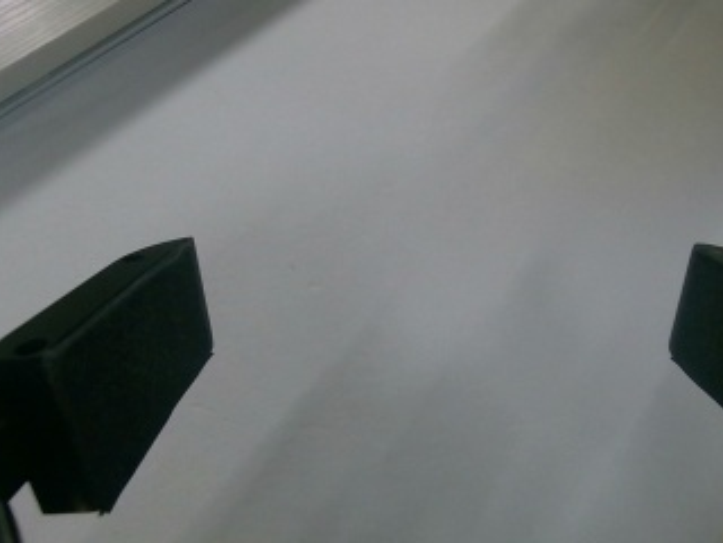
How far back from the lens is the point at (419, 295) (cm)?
15 cm
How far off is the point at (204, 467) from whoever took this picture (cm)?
13 cm
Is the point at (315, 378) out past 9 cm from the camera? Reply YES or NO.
YES
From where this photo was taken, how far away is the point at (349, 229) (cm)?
16 cm
